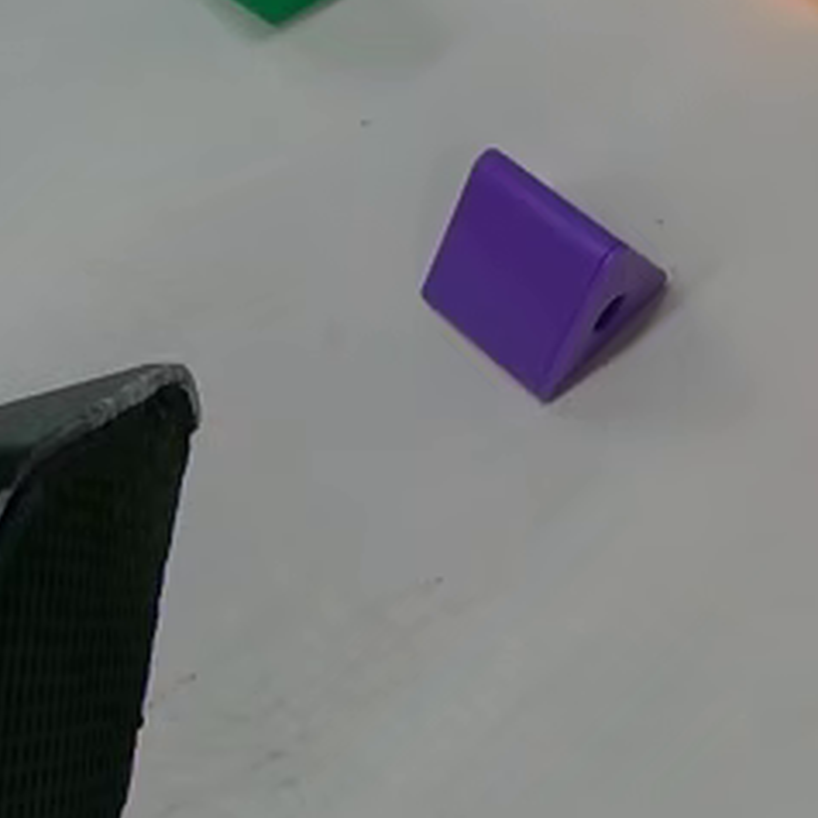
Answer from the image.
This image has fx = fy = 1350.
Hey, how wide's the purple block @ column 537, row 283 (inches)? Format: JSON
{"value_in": 1.3}
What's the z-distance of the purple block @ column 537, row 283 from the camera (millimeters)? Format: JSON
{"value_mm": 211}
